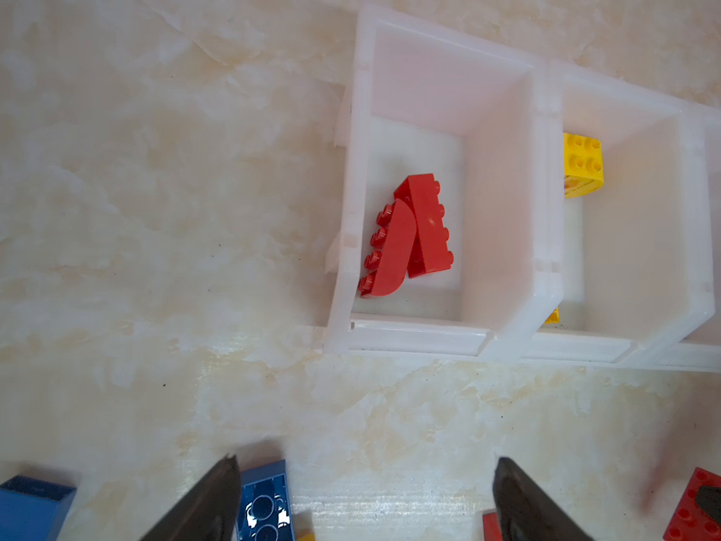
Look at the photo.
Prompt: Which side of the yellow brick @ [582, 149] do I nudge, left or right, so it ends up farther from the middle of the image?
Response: Left

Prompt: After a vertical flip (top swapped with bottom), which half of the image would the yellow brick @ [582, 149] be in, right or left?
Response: Right

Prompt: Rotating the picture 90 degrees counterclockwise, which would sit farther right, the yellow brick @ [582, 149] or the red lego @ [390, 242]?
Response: The red lego

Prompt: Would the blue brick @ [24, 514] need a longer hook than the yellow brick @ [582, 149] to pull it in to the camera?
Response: No

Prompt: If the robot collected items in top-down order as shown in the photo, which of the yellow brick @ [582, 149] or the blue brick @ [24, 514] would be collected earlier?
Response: The yellow brick

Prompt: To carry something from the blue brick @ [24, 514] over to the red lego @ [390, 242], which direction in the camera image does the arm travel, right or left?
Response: Right

